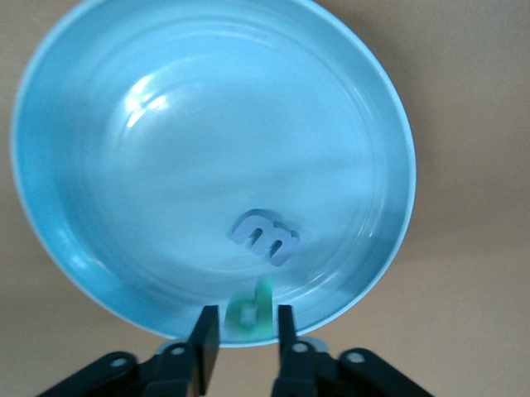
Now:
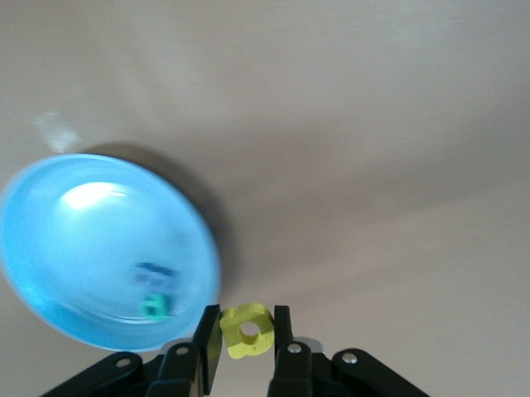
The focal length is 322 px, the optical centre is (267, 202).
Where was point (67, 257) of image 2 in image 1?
[127, 185]
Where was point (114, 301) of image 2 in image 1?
[189, 267]
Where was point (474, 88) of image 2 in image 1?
out of view
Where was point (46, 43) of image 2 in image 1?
out of view
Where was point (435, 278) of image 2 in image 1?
out of view
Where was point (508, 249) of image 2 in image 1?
out of view
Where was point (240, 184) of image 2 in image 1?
[468, 101]
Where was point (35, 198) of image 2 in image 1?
[98, 61]
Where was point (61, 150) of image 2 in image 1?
out of view
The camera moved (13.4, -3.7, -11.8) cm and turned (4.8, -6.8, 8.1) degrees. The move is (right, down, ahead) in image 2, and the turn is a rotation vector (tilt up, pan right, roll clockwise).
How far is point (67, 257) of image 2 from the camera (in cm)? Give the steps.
In image 1: (127, 185)
Lens distortion: small
With the camera's turn undone = (127, 185) rotated by (-4.8, 6.8, -8.1) degrees = (171, 229)
Disparity in x = 171 − 67 = 104 px
Pixels from centre = 171 − 267 = -96 px
Depth = (focal length × move right − pixels from centre × move ahead) / disparity = (322 × 13.4 − (-96) × (-11.8)) / 104 = (4314.8 − 1132.8) / 104 = 3182 / 104 = 30.6 cm
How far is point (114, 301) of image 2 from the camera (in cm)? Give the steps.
In image 1: (189, 267)
Lens distortion: small
With the camera's turn undone = (189, 267) rotated by (-4.8, 6.8, -8.1) degrees = (239, 302)
Disparity in x = 239 − 114 = 125 px
Pixels from centre = 239 − 267 = -28 px
Depth = (focal length × move right − pixels from centre × move ahead) / disparity = (322 × 13.4 − (-28) × (-11.8)) / 125 = (4314.8 − 330.4) / 125 = 3984.4 / 125 = 31.9 cm
